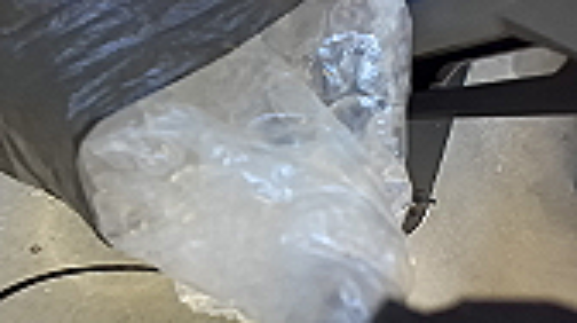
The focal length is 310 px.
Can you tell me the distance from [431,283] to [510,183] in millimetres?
460

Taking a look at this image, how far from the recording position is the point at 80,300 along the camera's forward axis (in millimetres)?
609

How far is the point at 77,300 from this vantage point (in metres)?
0.61

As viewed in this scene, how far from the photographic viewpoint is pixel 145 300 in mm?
654

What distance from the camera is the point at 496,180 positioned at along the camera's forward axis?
1073 mm

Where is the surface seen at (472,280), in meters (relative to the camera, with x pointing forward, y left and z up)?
(1.075, -0.635, -0.409)

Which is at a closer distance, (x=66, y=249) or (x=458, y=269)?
(x=66, y=249)

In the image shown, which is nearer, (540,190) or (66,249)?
(66,249)

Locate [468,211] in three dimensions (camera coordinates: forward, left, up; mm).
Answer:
(1036, -600, -165)

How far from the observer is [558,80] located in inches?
7.37

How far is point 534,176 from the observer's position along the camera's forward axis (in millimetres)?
1143

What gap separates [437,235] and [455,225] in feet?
0.25

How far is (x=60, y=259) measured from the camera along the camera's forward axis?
0.59 meters

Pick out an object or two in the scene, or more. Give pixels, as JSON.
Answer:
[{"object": "clear plastic trash bag", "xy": [249, 190]}]

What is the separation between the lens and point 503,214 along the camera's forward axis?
3.607ft

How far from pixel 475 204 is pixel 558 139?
46.8cm

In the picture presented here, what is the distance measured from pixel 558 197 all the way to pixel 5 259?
66.38 inches
